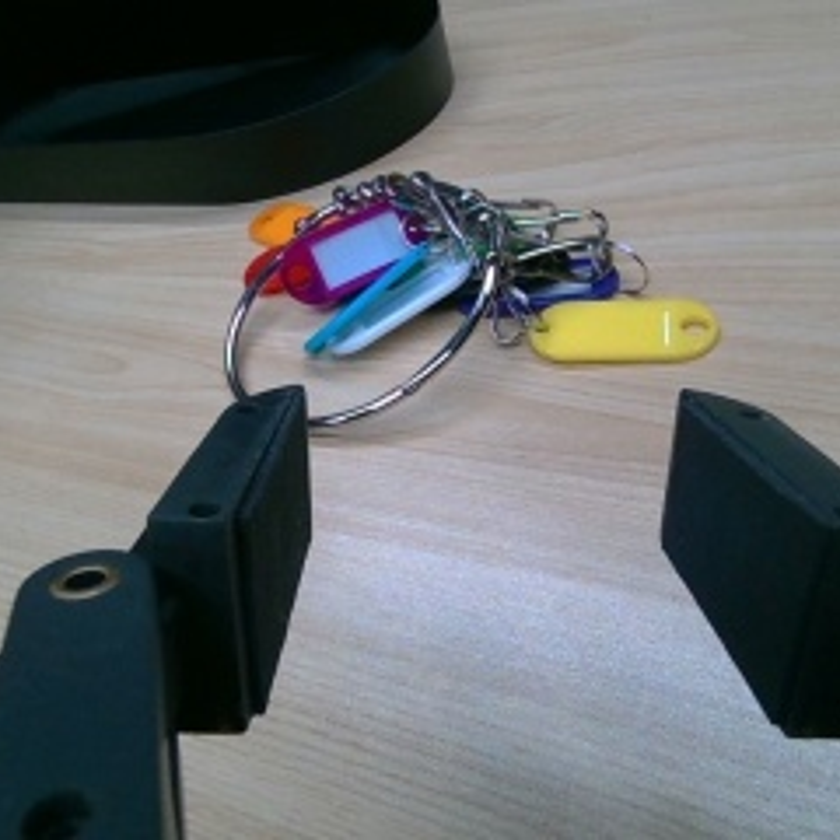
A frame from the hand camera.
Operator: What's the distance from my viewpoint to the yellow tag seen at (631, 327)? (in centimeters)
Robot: 19.7 cm
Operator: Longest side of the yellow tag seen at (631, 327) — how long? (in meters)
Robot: 0.047 m
